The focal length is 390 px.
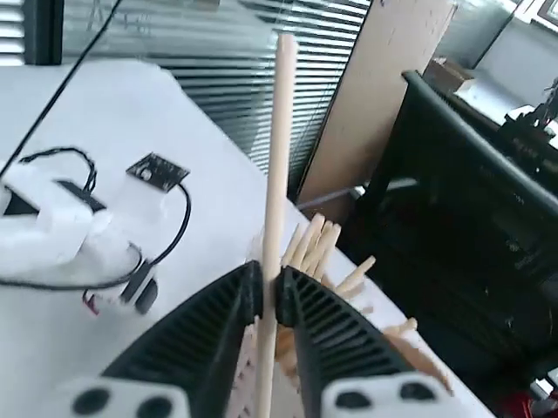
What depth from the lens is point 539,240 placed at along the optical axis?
519 millimetres

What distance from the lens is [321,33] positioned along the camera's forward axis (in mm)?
1052

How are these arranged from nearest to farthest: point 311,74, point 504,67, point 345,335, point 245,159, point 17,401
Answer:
point 345,335, point 17,401, point 245,159, point 311,74, point 504,67

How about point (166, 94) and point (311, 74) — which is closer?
point (166, 94)

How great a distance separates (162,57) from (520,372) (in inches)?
34.84

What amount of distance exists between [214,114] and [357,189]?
40.5cm

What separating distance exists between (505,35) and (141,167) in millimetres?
2037

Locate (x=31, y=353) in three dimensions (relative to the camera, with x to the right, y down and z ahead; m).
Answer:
(-0.207, 0.116, 0.317)

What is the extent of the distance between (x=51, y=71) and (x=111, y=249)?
464 mm

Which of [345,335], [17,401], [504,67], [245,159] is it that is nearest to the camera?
[345,335]

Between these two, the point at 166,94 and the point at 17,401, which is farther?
the point at 166,94

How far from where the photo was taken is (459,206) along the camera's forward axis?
62.8cm

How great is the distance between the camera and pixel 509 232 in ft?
1.845

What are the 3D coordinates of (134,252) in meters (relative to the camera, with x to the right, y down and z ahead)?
(-0.114, 0.032, 0.293)

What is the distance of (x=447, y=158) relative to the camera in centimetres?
60.2

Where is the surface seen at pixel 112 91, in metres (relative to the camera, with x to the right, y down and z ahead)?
(-0.271, -0.183, 0.611)

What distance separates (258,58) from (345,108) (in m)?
0.352

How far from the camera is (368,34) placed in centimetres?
107.9

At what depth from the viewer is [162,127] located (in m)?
0.593

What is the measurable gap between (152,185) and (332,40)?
3.084ft

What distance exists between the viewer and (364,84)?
120.0 cm

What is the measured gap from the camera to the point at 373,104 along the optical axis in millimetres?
1295
